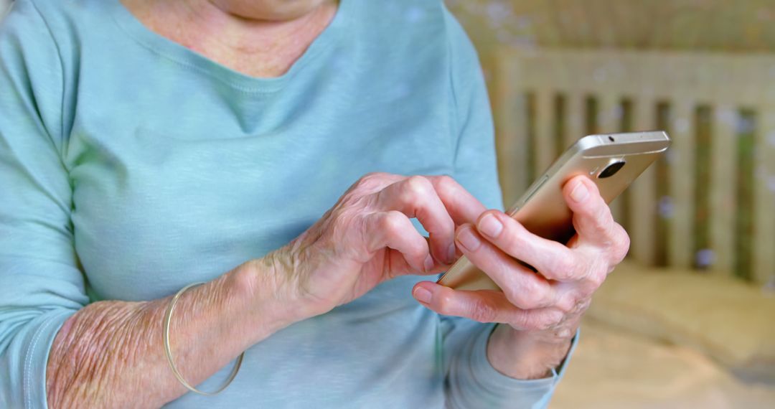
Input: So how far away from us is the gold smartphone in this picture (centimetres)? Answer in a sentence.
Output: The z-distance from the camera to the gold smartphone is 65.8 cm.
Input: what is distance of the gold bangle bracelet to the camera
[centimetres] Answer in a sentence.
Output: The depth of the gold bangle bracelet is 74.6 cm.
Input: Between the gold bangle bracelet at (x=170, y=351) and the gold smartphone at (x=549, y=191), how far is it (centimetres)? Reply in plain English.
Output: Straight-line distance, the gold smartphone at (x=549, y=191) to the gold bangle bracelet at (x=170, y=351): 24.4 cm.
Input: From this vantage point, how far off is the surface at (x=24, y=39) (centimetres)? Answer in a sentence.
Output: Along the camera's viewing axis, the surface at (x=24, y=39) is 77.4 cm out.
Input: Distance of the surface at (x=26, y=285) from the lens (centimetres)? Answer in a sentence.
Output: From where the picture was taken, the surface at (x=26, y=285) is about 75.8 cm away.
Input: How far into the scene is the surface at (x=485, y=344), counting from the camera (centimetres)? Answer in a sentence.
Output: In this image, the depth of the surface at (x=485, y=344) is roughly 80.3 cm.
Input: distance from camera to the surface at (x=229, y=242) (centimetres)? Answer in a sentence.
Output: The camera is separated from the surface at (x=229, y=242) by 78.7 cm.
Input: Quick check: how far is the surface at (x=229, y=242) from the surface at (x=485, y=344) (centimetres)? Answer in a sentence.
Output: The actual distance between the surface at (x=229, y=242) and the surface at (x=485, y=344) is close to 17.1 cm.
